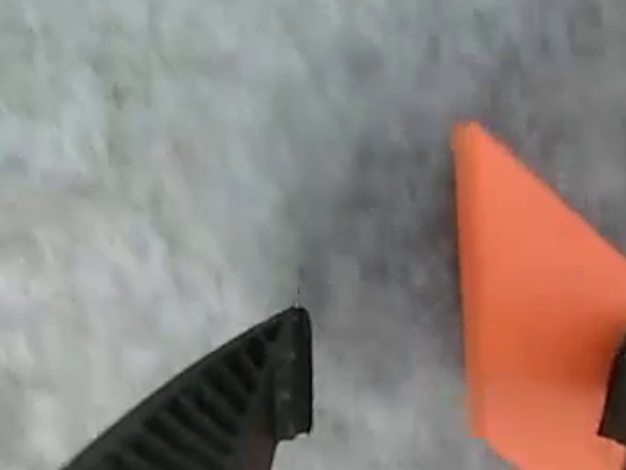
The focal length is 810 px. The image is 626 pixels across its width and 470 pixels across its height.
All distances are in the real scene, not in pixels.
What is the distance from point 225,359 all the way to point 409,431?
37 mm

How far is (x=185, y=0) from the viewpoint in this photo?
118 millimetres

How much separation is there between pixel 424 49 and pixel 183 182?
0.041 meters

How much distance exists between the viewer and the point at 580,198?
121 mm

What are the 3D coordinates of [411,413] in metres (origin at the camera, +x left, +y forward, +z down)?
(-0.016, 0.131, 0.029)

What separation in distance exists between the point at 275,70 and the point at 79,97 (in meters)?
0.029

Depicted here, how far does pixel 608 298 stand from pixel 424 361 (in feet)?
0.100

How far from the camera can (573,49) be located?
11.7 cm

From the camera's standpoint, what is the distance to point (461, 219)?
0.388ft

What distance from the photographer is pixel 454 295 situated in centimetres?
12.6

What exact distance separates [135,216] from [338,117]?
34 mm

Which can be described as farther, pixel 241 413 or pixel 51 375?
pixel 51 375

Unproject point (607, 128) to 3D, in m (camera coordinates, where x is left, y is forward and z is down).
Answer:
(-0.044, 0.119, -0.016)

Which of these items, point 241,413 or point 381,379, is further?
point 381,379

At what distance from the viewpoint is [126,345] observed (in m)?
0.130

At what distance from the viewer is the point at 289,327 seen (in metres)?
0.116

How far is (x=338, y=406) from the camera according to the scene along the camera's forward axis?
0.131 metres

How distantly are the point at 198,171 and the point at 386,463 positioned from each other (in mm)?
56

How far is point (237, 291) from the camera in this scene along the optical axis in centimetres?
12.7

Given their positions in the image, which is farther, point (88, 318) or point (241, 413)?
point (88, 318)

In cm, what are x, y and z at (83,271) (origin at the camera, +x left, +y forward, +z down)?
(3.5, 12.7, 0.6)
